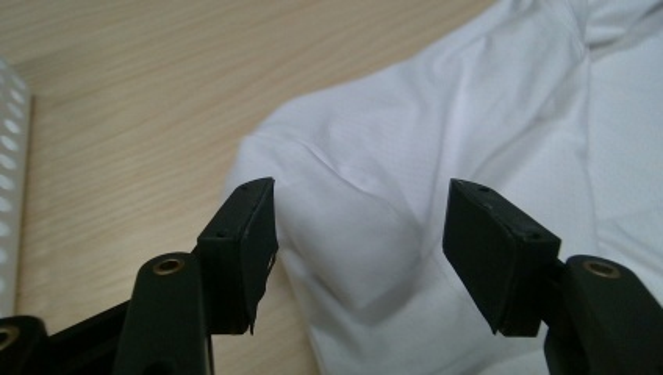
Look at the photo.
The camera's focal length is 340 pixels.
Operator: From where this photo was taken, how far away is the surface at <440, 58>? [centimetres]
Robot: 20.7
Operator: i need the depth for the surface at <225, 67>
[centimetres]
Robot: 22.5
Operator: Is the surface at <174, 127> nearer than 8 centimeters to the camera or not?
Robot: no
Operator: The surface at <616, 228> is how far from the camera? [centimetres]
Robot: 13.8
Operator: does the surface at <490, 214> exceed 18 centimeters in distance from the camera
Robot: no
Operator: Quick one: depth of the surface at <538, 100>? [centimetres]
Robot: 17.9
